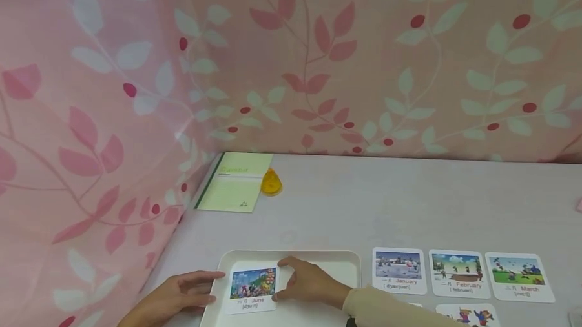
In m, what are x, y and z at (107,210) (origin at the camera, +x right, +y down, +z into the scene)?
(-0.281, 0.083, 0.504)

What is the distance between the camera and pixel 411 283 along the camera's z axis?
51.6 centimetres

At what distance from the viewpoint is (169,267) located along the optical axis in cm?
63.2

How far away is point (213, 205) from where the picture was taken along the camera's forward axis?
73.7cm

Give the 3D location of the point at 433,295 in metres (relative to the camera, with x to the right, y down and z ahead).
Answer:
(0.255, 0.263, 0.491)

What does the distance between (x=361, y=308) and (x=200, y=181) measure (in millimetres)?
548

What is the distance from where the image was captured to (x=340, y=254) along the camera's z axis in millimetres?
566

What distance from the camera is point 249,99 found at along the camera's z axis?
2.348 feet

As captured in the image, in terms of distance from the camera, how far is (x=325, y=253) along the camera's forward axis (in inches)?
22.45

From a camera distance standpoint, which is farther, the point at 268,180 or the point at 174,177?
the point at 268,180

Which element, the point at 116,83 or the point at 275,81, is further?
the point at 275,81

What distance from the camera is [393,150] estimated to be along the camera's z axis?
751mm

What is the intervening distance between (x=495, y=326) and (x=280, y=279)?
0.387 metres

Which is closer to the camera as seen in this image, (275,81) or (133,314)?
(133,314)

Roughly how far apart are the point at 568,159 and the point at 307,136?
632 millimetres

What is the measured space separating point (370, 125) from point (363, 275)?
0.376 m

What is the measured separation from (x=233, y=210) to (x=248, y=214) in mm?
38

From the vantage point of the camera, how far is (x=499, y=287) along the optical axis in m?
0.476

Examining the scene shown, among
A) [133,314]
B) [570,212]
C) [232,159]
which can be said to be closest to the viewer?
[133,314]

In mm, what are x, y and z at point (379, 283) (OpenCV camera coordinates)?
(163, 248, 525)

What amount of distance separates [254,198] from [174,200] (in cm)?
17.4

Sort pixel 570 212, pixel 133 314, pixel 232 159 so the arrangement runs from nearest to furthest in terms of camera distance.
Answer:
pixel 133 314 < pixel 570 212 < pixel 232 159

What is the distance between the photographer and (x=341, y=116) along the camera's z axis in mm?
695
